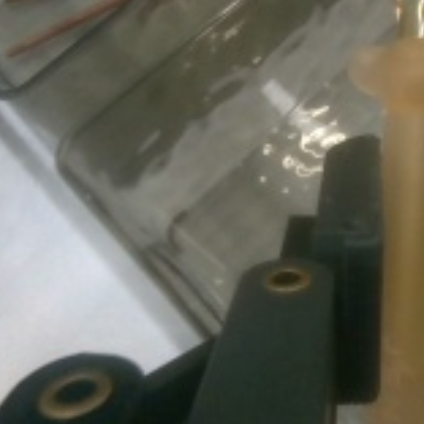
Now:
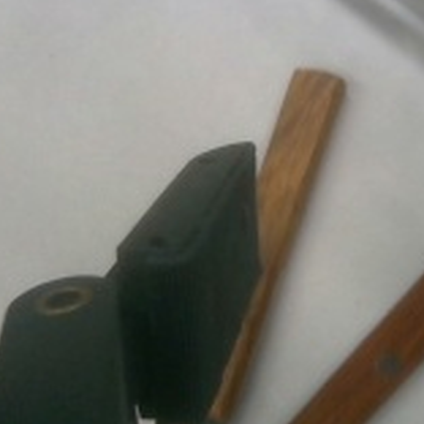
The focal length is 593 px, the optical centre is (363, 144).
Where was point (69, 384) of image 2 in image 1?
on the gripper
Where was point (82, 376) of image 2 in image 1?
on the gripper
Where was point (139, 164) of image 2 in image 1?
out of view
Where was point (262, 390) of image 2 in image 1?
out of view
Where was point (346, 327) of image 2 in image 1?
out of view
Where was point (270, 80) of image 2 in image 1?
out of view
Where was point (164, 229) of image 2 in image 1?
on the gripper
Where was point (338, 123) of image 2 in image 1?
out of view
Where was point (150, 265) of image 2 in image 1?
on the gripper
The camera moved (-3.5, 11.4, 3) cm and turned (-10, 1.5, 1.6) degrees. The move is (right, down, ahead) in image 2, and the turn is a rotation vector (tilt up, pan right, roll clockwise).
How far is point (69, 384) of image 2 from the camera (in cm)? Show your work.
Match in image 1: it moves with the camera, so can't triangulate
Depth ≈ 5.3 cm
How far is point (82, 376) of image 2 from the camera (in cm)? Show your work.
Match in image 1: it moves with the camera, so can't triangulate
Depth ≈ 5.4 cm
